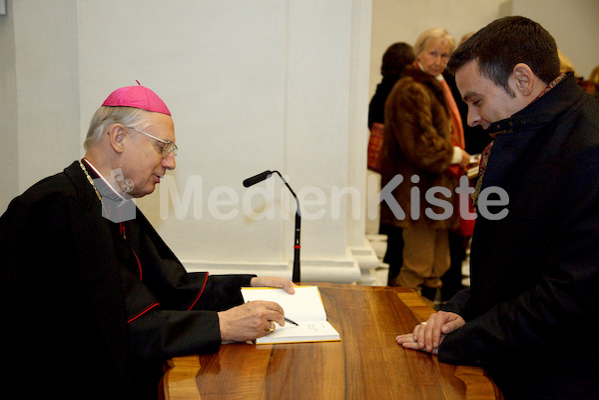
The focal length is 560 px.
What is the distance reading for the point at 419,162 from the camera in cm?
443

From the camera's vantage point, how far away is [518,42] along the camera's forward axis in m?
1.79

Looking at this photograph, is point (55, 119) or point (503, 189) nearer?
point (503, 189)

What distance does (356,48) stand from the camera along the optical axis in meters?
3.76

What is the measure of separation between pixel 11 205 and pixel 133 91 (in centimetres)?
65

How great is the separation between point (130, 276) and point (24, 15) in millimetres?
2265

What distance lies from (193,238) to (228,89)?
3.15ft

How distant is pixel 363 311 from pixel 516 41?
120 centimetres

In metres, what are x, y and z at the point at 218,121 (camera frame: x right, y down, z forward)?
(-0.50, -0.48, 3.43)

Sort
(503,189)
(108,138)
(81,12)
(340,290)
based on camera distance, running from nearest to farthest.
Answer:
(503,189), (108,138), (340,290), (81,12)

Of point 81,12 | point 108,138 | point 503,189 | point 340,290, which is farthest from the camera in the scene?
point 81,12

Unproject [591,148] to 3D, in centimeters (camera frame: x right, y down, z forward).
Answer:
(84, -15, 161)

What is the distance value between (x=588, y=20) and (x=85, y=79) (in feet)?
23.4

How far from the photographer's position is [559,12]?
7.71m

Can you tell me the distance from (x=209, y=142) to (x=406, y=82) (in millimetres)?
1794

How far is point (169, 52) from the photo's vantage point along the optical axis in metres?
3.38

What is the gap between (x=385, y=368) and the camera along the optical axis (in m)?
1.78

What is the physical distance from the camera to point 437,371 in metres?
1.76

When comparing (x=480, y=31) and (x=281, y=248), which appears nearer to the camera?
(x=480, y=31)

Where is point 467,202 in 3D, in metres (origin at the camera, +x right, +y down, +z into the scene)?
(1.42, 0.02, 4.73)

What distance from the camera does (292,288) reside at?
240 cm

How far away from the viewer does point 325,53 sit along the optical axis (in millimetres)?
3443

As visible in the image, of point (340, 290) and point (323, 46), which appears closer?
point (340, 290)
